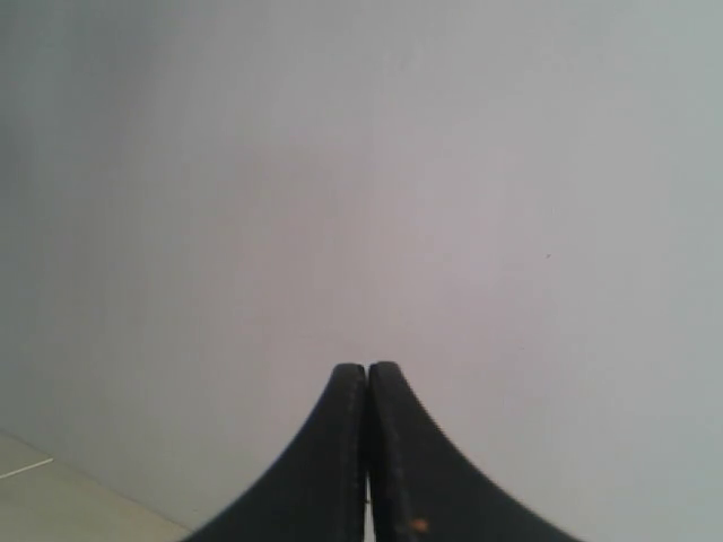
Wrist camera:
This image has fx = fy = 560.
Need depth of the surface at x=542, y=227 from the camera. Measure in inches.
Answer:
roughly 24.5in
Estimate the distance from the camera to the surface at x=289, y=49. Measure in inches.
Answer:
roughly 28.7in
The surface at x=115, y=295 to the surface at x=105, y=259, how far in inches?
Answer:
roughly 2.3in
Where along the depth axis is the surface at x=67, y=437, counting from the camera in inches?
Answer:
roughly 37.8in
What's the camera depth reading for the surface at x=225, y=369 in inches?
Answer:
roughly 31.8in
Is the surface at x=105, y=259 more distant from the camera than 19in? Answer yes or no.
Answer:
yes
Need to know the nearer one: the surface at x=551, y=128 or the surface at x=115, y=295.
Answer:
the surface at x=551, y=128
